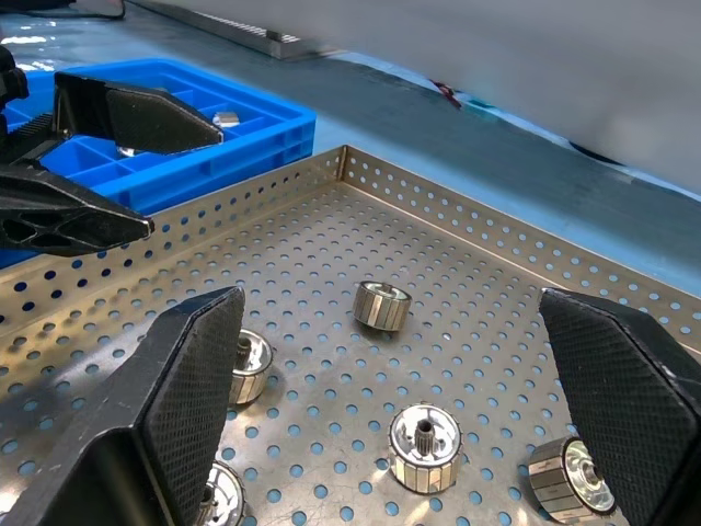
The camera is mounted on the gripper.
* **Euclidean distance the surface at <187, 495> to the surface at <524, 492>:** 7.7 in
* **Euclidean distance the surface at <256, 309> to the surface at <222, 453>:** 3.9 in
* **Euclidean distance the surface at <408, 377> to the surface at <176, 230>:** 7.3 in
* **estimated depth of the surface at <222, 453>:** 8.0 in
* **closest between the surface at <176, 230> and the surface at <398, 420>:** the surface at <398, 420>
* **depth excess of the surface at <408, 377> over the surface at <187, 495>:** 7.5 in
